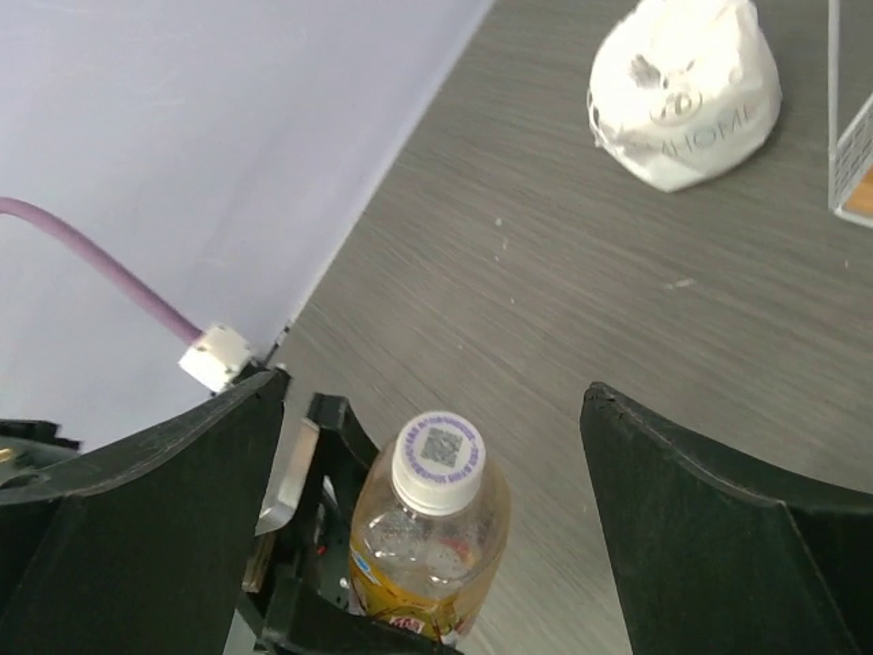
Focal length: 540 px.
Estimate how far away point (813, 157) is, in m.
0.410
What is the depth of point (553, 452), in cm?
46.3
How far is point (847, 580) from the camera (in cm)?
5.5
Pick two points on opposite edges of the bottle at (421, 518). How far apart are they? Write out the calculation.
True span ≈ 6.0 cm
Endpoints: (359, 496), (504, 548)
Span in pixels = √((504 - 359)² + (548 - 496)²) = 154 px
